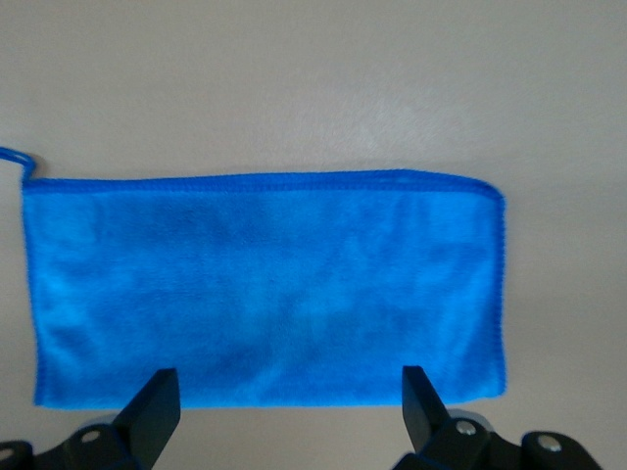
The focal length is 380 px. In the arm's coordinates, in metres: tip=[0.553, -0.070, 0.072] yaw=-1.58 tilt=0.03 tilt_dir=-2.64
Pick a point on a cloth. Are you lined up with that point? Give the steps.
Cloth: at (288, 289)
Where the gripper would land: (295, 314)
Offset right in the picture ≈ -0.004 m
Offset up in the picture ≈ 0.017 m
Picture right, in the arm's axes = (cos(yaw), sin(yaw)) = (cos(-1.58), sin(-1.58)) = (-0.009, -1.000)
Picture up, in the arm's axes = (-sin(yaw), cos(yaw)) = (1.000, -0.009)
Move = offset right × picture right + offset up × picture up = -0.004 × (-0.009, -1.000) + 0.017 × (1.000, -0.009) = (0.017, 0.004) m
Target = tip + move = (0.553, -0.070) + (0.017, 0.004) = (0.570, -0.066) m
Length of the move = √(0.017² + 0.004²) = 0.017 m
Lined up (within 0.02 m)? 0.017 < 0.02, so yes
